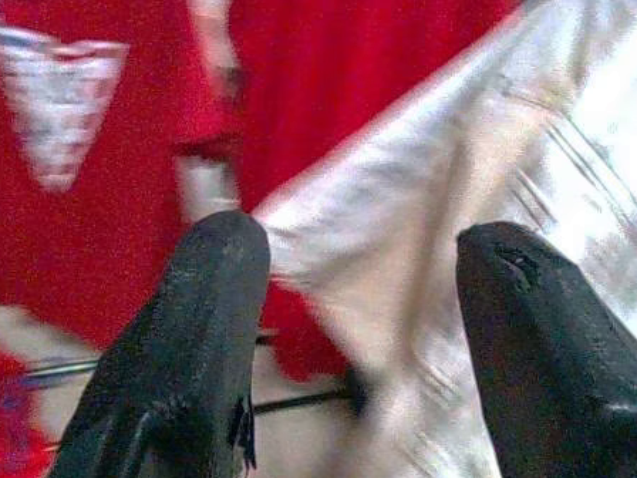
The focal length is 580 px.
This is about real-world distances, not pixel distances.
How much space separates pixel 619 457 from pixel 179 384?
46 millimetres

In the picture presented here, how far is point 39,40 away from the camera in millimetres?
541

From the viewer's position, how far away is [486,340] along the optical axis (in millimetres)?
87

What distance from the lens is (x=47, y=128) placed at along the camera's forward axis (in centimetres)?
60.2

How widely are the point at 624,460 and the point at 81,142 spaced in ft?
2.03

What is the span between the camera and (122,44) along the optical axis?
0.51 meters

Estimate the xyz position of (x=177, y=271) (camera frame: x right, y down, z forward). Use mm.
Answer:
(-19, 4, 77)

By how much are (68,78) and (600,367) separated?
0.59 m

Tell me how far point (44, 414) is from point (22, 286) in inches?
8.07

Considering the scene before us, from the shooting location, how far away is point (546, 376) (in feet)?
0.22

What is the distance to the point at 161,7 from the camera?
0.48 metres

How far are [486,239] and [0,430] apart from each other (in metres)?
0.91

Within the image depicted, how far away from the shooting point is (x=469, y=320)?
3.81 inches

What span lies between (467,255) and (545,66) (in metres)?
0.26

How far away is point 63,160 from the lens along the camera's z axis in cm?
62.3

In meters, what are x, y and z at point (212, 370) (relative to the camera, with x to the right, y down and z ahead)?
(-0.012, 0.014, 0.065)

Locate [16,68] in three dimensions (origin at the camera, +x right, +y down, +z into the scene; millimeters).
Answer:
(-304, -171, 570)

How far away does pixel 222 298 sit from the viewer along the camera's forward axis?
72 mm
